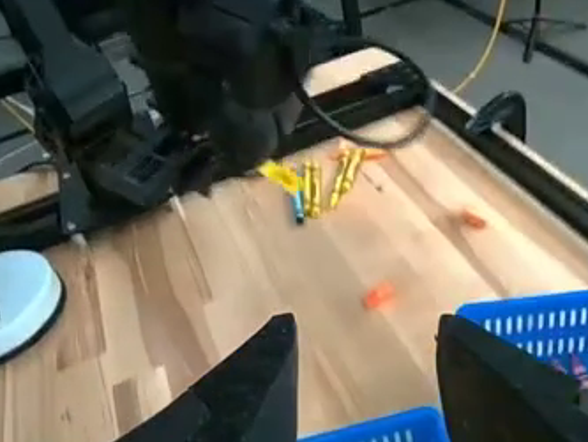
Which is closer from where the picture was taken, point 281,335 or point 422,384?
point 281,335

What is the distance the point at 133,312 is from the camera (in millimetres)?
522

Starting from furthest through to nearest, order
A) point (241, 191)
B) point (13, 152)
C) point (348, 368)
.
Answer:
point (13, 152), point (241, 191), point (348, 368)

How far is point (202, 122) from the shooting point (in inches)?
16.31

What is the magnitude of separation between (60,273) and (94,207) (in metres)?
0.078

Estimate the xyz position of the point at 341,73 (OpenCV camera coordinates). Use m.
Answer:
(0.065, -0.196, 0.766)

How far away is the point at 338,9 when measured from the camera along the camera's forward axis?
2.881 m

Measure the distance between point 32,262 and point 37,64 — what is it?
184 mm

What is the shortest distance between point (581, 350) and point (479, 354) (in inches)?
13.83

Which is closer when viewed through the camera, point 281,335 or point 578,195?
point 281,335

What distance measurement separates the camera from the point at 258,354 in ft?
0.278

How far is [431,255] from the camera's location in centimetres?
49.6

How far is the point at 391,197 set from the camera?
1.865 ft

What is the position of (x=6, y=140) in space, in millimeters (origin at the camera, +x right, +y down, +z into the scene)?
(-1341, -374, 2743)

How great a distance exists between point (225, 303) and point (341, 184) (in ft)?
0.587

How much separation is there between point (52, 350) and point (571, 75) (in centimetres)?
223.5

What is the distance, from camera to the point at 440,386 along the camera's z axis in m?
0.099

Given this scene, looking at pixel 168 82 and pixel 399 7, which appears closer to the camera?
pixel 168 82

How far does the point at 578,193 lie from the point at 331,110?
0.303 metres

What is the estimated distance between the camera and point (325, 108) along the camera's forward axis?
0.693 metres

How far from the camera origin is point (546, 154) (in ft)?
6.107

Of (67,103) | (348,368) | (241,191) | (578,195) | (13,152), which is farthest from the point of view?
(13,152)

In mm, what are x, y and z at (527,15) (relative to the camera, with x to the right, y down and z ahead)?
(1091, -961, 2640)
